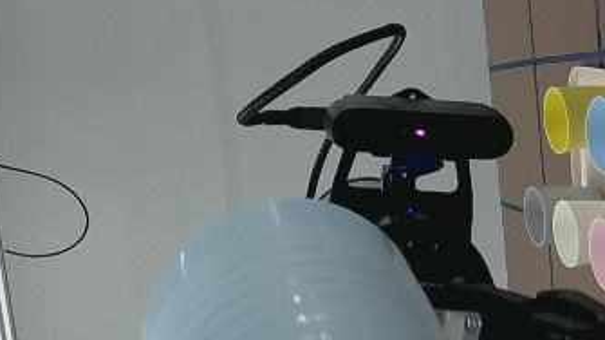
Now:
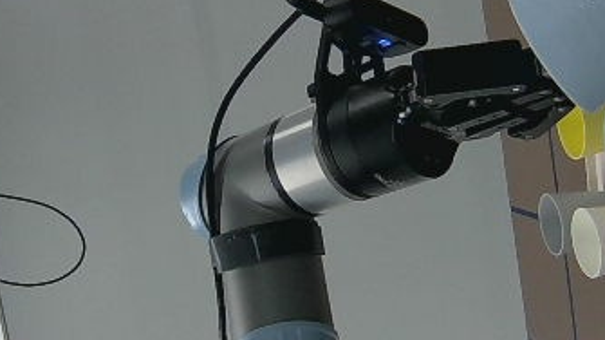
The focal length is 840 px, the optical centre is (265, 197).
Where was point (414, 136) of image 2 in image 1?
moved
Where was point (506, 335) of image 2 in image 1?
hidden
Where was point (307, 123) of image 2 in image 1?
moved
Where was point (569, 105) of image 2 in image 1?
moved
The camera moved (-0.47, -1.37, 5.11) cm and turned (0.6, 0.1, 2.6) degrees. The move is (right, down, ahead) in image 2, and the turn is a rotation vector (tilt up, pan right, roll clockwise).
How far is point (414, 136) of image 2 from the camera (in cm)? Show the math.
Match in image 1: it moved, so can't triangulate
Depth by eye ≈ 48.1 cm
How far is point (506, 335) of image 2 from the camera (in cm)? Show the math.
Match in image 1: hidden, so can't triangulate
Depth by eye ≈ 189.8 cm
